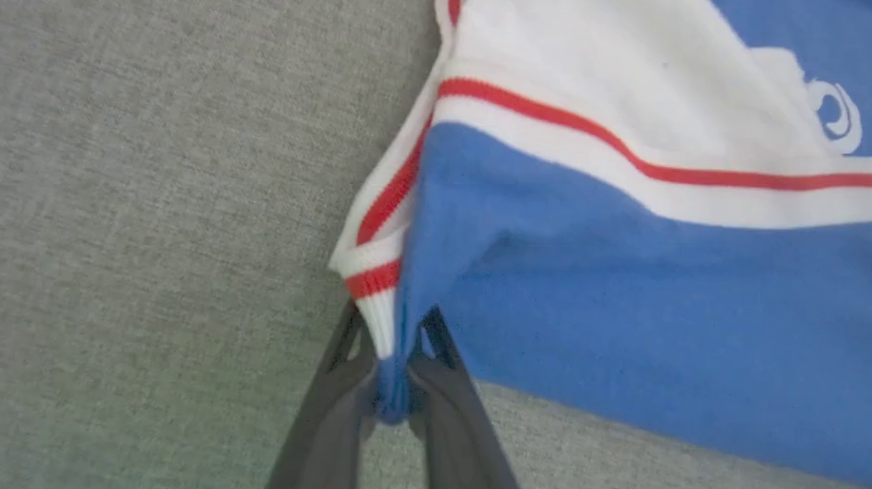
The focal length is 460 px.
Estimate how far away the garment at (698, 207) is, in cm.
13.5
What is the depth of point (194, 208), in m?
0.113
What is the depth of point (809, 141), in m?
0.140
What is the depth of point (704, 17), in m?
0.128
